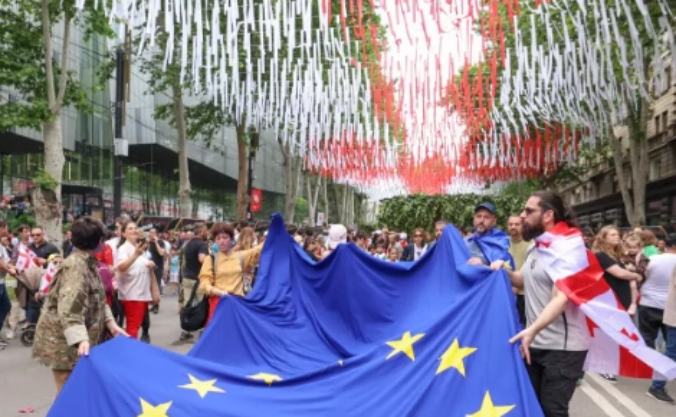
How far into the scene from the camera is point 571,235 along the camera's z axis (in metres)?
4.29

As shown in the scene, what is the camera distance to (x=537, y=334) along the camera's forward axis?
13.5 ft

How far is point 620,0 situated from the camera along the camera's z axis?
11330 millimetres

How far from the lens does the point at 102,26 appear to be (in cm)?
1627

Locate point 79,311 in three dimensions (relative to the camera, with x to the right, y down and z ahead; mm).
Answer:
(-1780, 710, 4289)

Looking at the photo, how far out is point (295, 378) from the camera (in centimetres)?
405

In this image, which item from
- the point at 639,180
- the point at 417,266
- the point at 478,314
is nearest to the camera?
the point at 478,314

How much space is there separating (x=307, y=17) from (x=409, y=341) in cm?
919

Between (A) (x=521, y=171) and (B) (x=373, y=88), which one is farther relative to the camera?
(A) (x=521, y=171)

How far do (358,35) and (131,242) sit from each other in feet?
27.6

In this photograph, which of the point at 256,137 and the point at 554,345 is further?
the point at 256,137

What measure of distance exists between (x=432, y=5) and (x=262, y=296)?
5711 millimetres

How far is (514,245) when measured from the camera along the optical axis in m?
7.70

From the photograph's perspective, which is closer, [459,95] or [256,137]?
[459,95]

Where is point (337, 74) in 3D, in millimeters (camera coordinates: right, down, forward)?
(-36, -3592, 17463)

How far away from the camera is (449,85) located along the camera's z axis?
17506 mm

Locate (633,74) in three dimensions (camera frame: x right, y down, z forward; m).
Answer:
(8.04, -3.63, 18.04)

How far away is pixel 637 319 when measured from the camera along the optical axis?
852cm

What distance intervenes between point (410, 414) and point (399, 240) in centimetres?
2097

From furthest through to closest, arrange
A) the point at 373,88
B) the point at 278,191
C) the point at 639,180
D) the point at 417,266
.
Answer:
the point at 278,191 > the point at 639,180 > the point at 373,88 > the point at 417,266

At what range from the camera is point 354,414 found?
12.0 feet

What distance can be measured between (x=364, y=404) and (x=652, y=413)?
428 cm

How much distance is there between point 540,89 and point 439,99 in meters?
2.77
